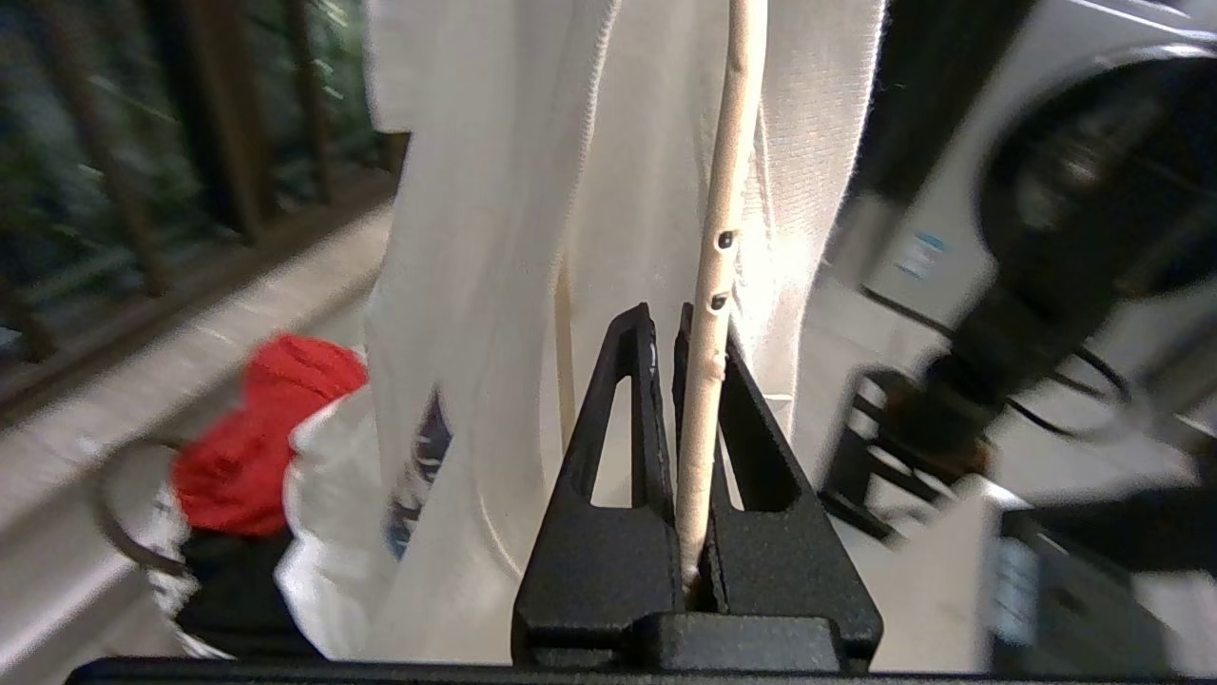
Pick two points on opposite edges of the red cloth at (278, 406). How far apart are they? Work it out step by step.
Actual size: about 20.8 cm
Endpoints: (209, 529), (317, 340)
Size in the image = sqrt((317 - 209)^2 + (529 - 340)^2) = 218 px
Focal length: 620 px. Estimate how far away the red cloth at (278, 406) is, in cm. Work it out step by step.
Depth = focal length * actual size / size in the image = 620 * 20.8 / 218 = 59.2 cm
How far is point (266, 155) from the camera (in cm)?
78.4
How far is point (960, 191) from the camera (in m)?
1.231
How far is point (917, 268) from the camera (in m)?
1.386
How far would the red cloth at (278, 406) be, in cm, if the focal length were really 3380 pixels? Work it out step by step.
Depth = focal length * actual size / size in the image = 3380 * 20.8 / 218 = 322.5 cm
